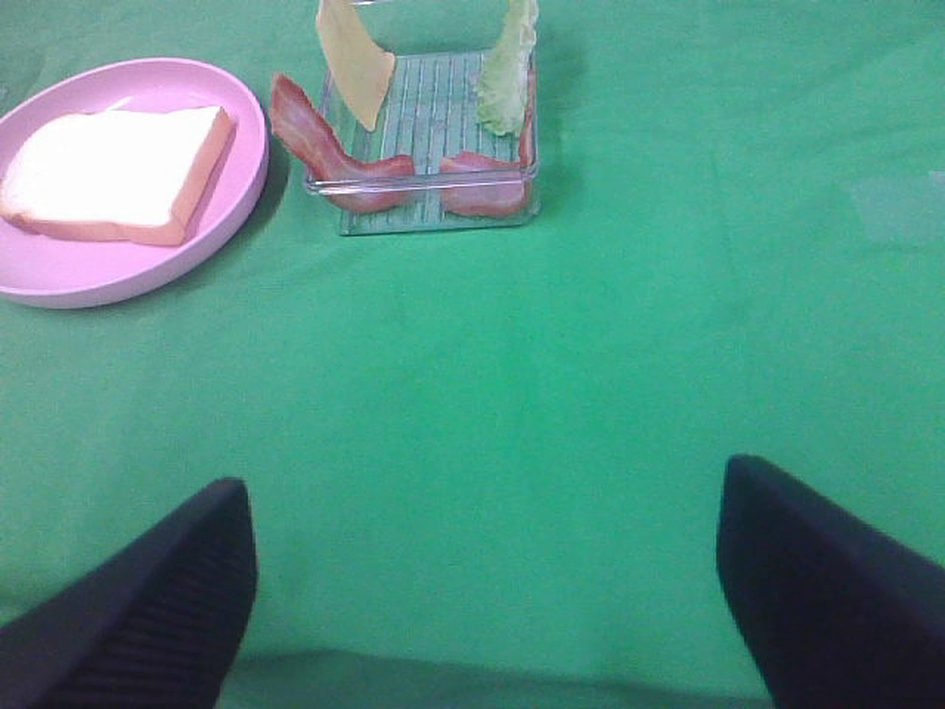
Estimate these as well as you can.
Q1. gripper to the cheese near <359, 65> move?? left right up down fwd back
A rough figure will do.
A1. Travel 66 millimeters left, 58 millimeters up and 425 millimeters forward.

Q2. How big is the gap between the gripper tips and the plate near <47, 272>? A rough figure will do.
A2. About 417 millimeters straight-line.

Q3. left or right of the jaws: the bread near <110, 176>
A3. Left, judging by the image.

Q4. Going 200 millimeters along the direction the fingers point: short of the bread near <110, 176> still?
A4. yes

